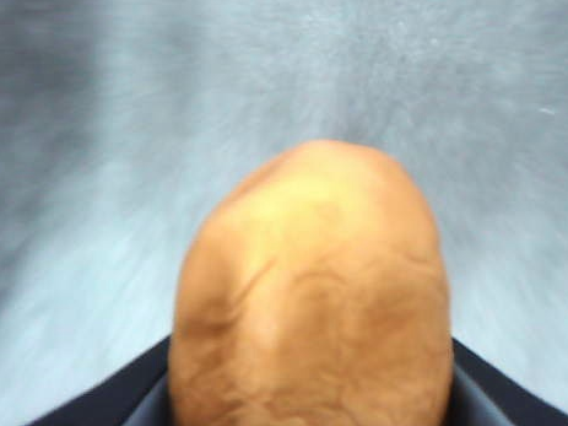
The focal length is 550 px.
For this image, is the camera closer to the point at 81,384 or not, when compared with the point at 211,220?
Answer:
no
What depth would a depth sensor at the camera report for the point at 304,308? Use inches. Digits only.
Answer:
3.3
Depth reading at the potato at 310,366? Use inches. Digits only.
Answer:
3.2
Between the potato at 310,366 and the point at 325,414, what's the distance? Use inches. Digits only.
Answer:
0.3
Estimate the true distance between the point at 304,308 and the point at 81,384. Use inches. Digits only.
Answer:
6.4
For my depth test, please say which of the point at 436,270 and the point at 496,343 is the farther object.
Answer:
point at 496,343
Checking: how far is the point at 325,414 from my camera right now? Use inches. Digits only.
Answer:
3.2
